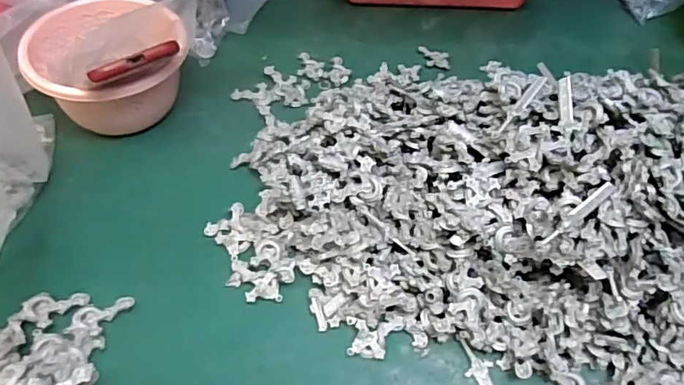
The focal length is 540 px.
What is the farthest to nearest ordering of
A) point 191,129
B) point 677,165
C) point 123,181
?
point 191,129, point 123,181, point 677,165

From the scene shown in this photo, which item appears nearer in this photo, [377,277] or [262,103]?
[377,277]

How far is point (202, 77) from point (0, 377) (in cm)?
36.5

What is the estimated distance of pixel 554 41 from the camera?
2.360ft

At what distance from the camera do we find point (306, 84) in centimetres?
62.4

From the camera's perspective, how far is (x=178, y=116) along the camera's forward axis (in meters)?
0.60

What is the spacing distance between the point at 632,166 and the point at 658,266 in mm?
85

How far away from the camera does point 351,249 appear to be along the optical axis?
0.45m

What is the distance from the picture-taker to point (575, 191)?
0.42m

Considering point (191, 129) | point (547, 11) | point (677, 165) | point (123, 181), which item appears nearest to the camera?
point (677, 165)

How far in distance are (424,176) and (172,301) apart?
0.777 ft

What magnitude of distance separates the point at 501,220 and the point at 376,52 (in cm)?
30.8

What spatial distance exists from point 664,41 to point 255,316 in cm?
67.2

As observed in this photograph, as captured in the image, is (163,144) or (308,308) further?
(163,144)

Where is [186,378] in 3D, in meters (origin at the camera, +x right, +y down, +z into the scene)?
(-0.119, 0.142, 0.431)

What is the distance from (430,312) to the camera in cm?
45.2

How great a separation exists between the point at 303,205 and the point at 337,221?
0.03 meters

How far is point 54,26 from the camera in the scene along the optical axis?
21.25 inches

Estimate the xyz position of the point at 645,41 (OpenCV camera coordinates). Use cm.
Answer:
(42.2, -21.0, 73.3)

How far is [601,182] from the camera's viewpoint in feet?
1.38

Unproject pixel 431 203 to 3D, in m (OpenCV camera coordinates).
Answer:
(0.076, 0.008, 0.457)

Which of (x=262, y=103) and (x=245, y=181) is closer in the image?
(x=245, y=181)

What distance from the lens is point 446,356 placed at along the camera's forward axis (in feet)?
1.45
